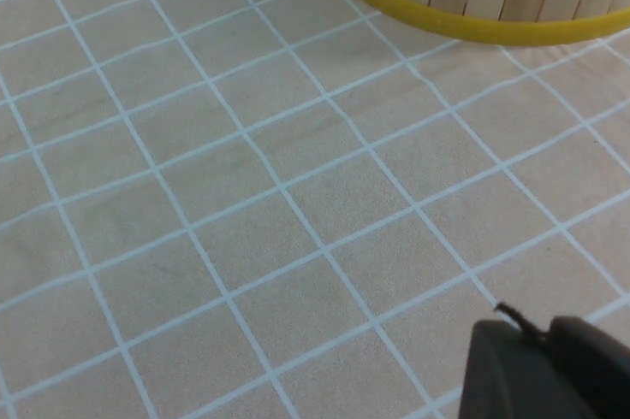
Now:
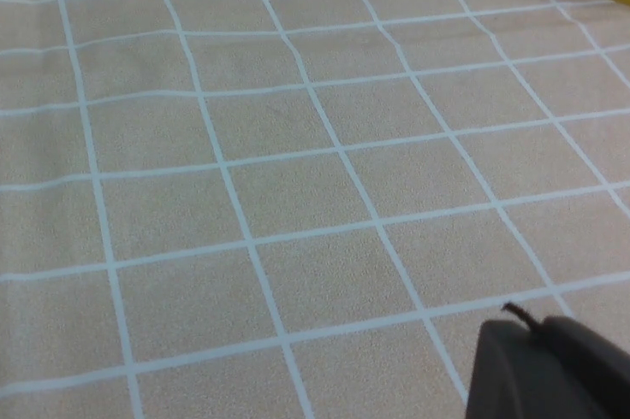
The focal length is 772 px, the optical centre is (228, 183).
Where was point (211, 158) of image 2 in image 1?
[112, 343]
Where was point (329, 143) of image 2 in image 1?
[217, 292]
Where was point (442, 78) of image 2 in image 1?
[310, 183]
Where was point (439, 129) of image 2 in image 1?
[314, 247]
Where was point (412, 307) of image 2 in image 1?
out of view
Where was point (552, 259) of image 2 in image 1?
[429, 372]
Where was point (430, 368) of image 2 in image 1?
out of view
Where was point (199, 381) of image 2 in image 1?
out of view
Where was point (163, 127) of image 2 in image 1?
[62, 320]
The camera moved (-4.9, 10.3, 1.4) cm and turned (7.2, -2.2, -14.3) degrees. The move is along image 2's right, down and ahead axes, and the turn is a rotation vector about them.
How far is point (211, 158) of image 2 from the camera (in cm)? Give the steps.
Same point in image 1: (112, 343)
Lens distortion: small
Without the rotation = (112, 343) rotated by (-7.2, 2.2, 14.3) degrees = (90, 414)
Parallax in y = 414 - 158 = 256 px
Pixels from centre = 414 - 183 = 231 px
Depth = (focal length * move down - pixels from centre * move ahead) / parallax = (772 * 10.3 - 231 * 1.4) / 256 = (7951.6 - 323.4) / 256 = 7628.2 / 256 = 29.8 cm
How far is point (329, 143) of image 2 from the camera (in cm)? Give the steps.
Same point in image 1: (217, 292)
Lens distortion: small
Without the rotation = (217, 292) rotated by (-7.2, 2.2, 14.3) degrees = (207, 390)
Parallax in y = 390 - 143 = 247 px
Pixels from centre = 390 - 183 = 207 px
Depth = (focal length * move down - pixels from centre * move ahead) / parallax = (772 * 10.3 - 207 * 1.4) / 247 = (7951.6 - 289.8) / 247 = 7661.8 / 247 = 31.0 cm
